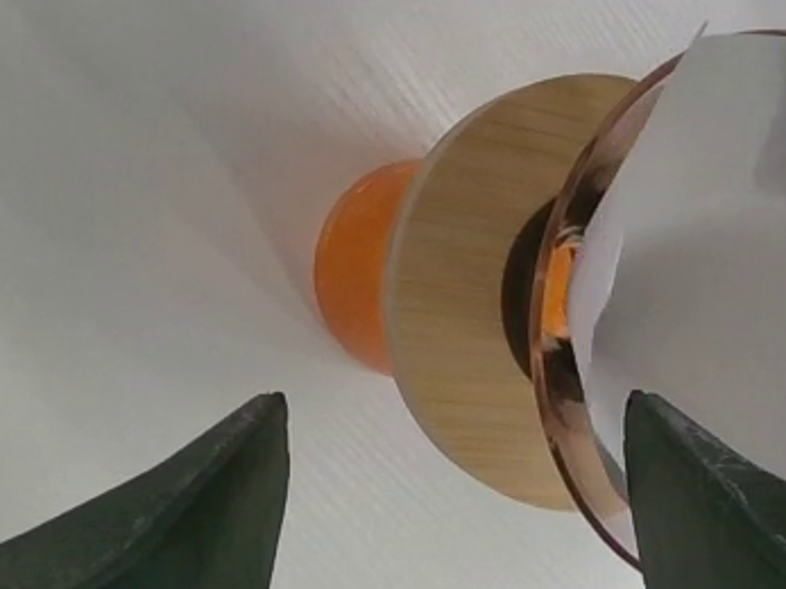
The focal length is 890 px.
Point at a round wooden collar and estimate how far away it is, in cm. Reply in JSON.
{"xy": [499, 164], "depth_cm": 23.2}
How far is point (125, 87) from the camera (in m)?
0.319
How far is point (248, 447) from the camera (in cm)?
12.2
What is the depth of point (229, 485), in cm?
11.2
